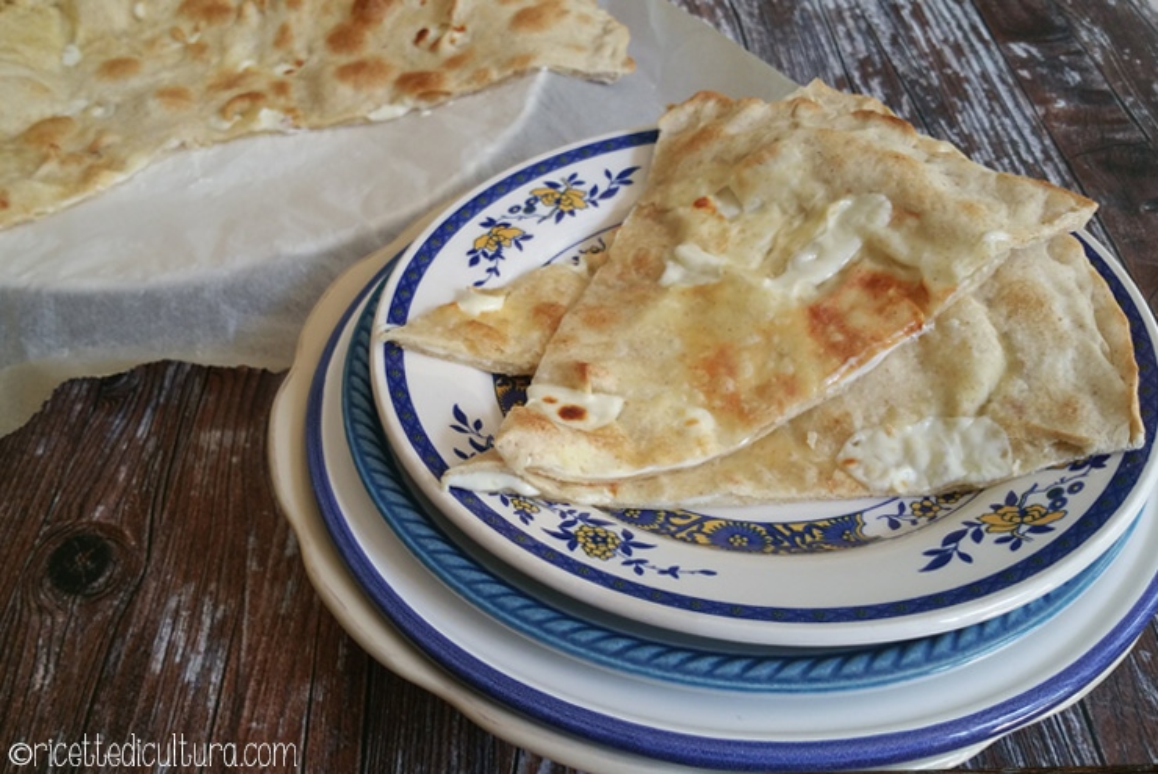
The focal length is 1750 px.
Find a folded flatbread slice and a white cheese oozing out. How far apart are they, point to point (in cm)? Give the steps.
Folded flatbread slice: pixel (927, 405), depth ≈ 44.2 cm
White cheese oozing out: pixel (928, 455), depth ≈ 43.4 cm
Gap across the image ≈ 1.2 cm
Depth gap = 44.2 − 43.4 = 0.8 cm
Total distance = √(gap across the image² + depth gap²) = √(1.2² + 0.8²) = 1.4 cm
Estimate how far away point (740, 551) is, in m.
0.420
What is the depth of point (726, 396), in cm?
43.9
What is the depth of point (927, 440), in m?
0.437
